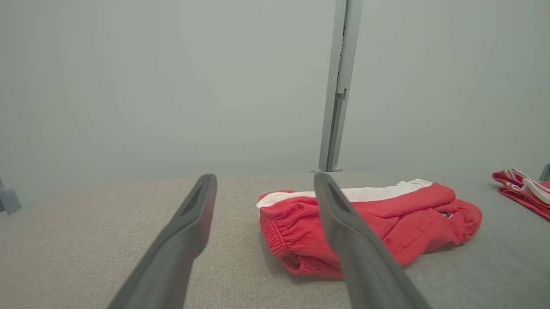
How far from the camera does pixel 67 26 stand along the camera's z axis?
0.55 m

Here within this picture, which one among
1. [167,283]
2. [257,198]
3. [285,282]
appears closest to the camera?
[167,283]

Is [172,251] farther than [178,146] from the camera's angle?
No

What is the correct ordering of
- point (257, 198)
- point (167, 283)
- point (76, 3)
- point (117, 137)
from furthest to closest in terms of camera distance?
point (117, 137) > point (76, 3) > point (257, 198) > point (167, 283)

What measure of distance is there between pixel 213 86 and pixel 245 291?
1.832ft

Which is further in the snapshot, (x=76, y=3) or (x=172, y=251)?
(x=76, y=3)

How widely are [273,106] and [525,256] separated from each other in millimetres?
595

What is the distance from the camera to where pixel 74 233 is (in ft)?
1.00

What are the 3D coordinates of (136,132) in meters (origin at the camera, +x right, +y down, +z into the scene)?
(-0.380, -0.061, 0.663)

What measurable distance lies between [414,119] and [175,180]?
0.76 metres

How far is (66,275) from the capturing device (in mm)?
241

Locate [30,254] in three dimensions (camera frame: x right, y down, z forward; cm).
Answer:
(-29.1, 11.9, 26.8)

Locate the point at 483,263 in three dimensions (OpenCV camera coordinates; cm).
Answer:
(23.9, 12.5, 27.4)

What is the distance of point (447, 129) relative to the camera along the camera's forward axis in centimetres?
84.8

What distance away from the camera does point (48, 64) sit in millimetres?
560

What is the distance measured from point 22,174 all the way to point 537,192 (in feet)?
3.80

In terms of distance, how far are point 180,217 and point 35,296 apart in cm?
27.2

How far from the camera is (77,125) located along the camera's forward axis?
0.62 metres

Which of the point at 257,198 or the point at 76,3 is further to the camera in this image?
the point at 76,3

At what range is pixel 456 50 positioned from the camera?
2.488 ft

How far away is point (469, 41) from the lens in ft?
2.47

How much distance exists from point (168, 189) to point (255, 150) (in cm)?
35.8

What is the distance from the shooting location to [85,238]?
0.968 ft
